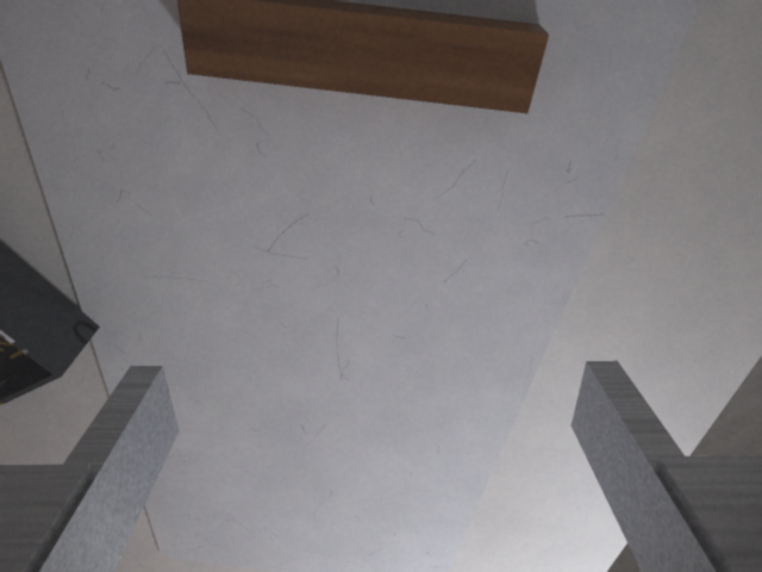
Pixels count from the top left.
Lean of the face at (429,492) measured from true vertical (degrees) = 90
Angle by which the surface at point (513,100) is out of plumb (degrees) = 90
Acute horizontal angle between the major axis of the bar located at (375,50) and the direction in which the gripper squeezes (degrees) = 5
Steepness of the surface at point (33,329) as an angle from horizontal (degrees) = 90
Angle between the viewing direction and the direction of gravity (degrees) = 37
